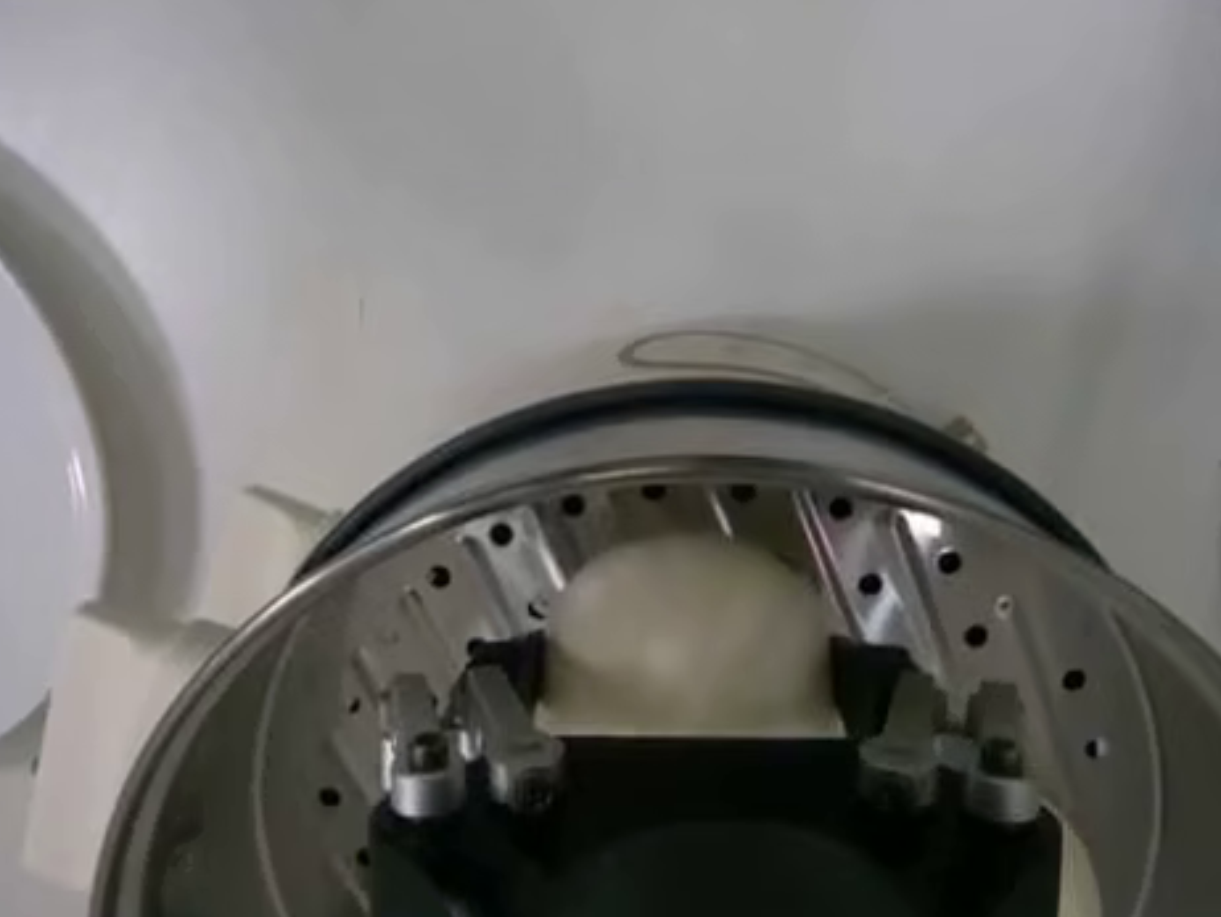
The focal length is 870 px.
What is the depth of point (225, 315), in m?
0.38
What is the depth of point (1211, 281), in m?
0.37
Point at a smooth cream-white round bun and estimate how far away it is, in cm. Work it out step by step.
Location: (691, 624)
Edge pixels: (548, 636), (825, 636)
Apparent span = 825 - 548 = 277 px
True span ≈ 7.2 cm
Distance from the camera = focal length * true span / apparent span = 870 * 7.2 / 277 = 22.6 cm
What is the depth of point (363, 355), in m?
0.38
